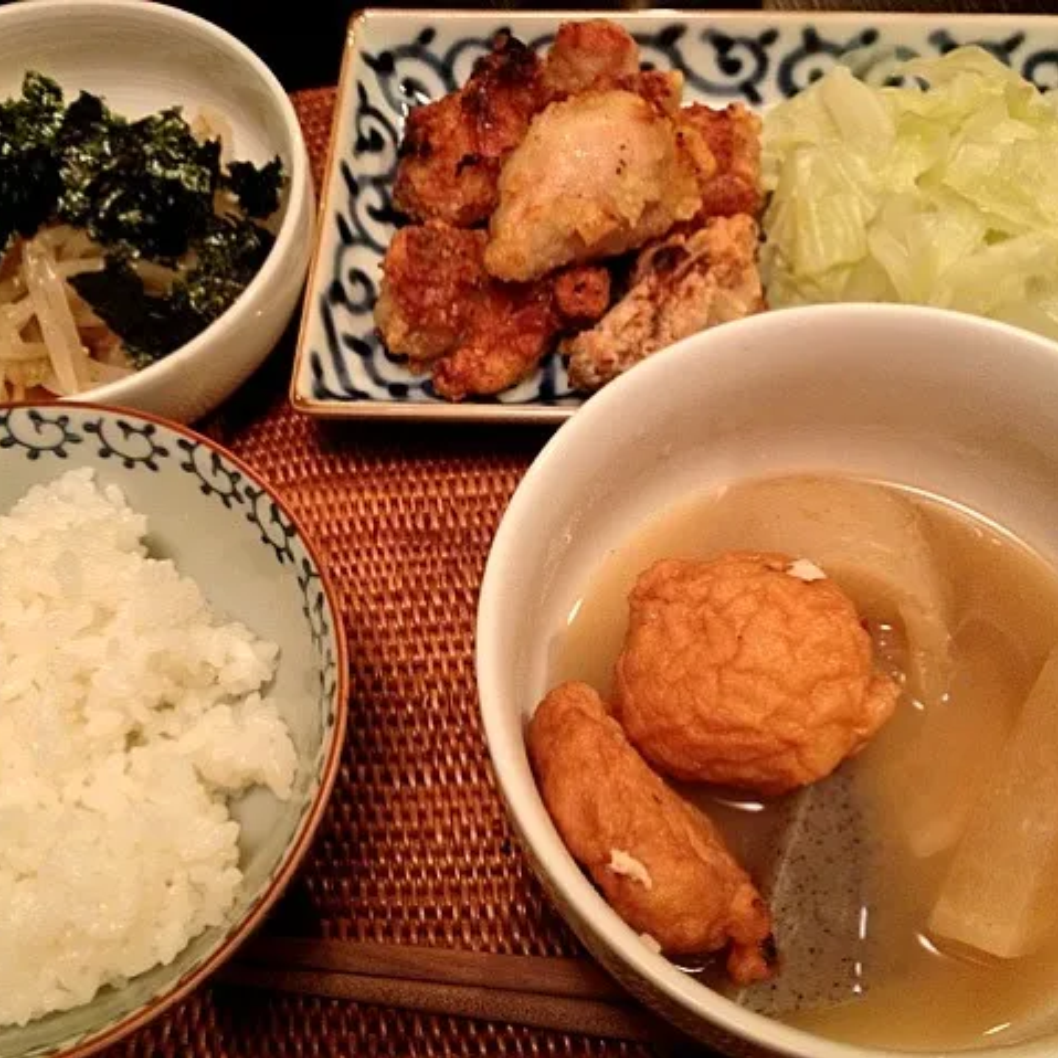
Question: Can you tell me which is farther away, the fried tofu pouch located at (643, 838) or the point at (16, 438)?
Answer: the point at (16, 438)

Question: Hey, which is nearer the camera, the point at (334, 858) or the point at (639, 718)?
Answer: the point at (639, 718)

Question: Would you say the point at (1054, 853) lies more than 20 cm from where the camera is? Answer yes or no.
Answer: yes

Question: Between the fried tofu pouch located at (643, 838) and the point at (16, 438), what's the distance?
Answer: 18.6 cm

